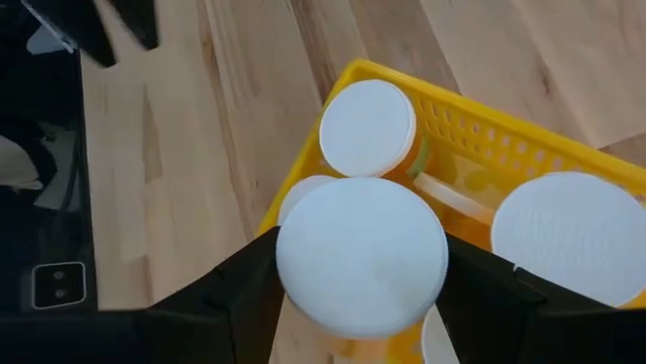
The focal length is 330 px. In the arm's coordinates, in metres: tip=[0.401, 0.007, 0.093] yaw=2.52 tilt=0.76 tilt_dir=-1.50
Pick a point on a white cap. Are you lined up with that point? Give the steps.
White cap: pixel (361, 253)
Going straight down, the gripper lands at: (360, 238)
Error right in the image ≈ 0.012 m
Error up in the image ≈ -0.005 m
Image right, in the arm's axes = (cos(yaw), sin(yaw)) = (cos(2.52), sin(2.52)) = (-0.813, 0.582)
Image up, in the arm's axes = (-sin(yaw), cos(yaw)) = (-0.582, -0.813)
Move = error right × image right + error up × image up = 0.012 × (-0.813, 0.582) + (-0.005) × (-0.582, -0.813) = (-0.007, 0.011) m
Goal = tip + move = (0.401, 0.007) + (-0.007, 0.011) = (0.394, 0.018) m
Length of the move = √((-0.007)² + 0.011²) = 0.013 m
Lined up (within 0.02 m)? 0.013 < 0.02, so yes
